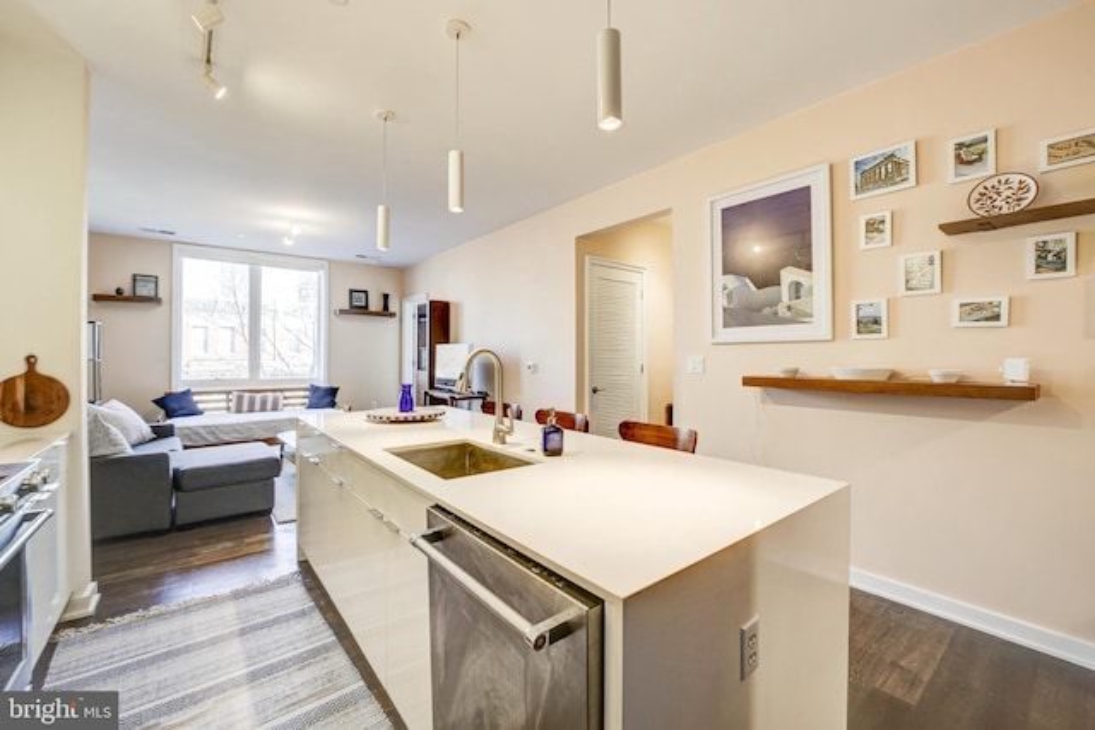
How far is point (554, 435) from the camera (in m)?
1.708
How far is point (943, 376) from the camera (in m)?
2.068
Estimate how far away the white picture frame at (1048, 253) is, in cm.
188.1
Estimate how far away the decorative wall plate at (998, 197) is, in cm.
196.1
